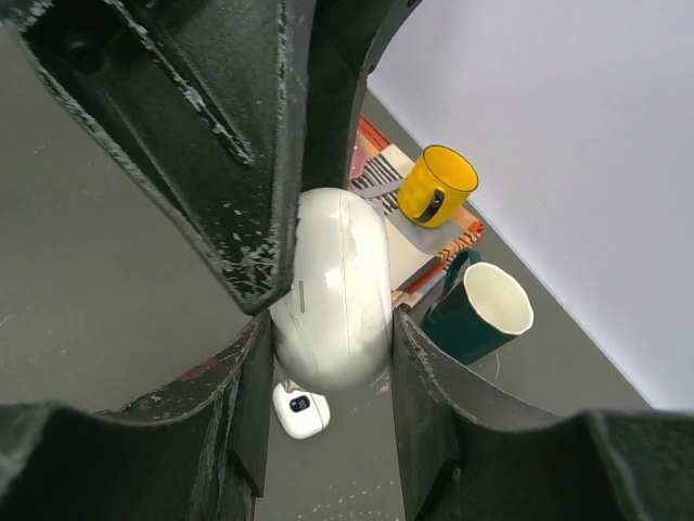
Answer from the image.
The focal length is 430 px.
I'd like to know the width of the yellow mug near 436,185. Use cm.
11.7
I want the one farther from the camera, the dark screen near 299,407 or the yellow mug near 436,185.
yellow mug
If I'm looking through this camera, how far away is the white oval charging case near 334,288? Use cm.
12.6
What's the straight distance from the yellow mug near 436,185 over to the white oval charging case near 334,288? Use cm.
45.5
